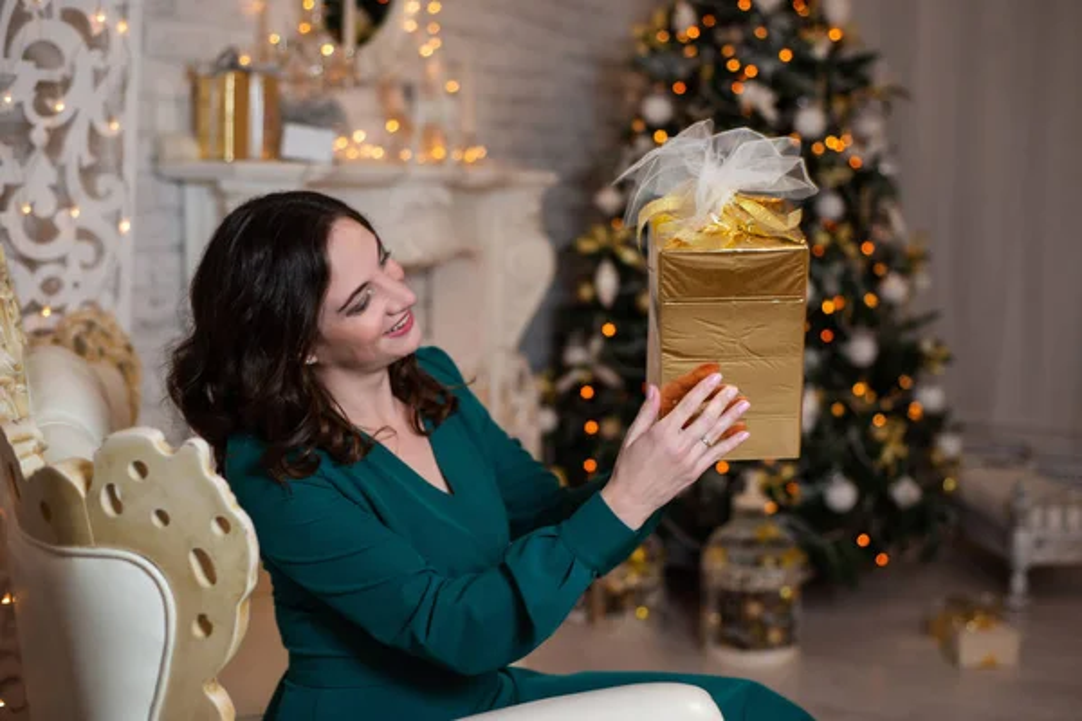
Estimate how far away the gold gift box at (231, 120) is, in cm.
289.3
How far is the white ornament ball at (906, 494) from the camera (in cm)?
382.6
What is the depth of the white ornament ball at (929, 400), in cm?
395.6
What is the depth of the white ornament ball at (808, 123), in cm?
371.5
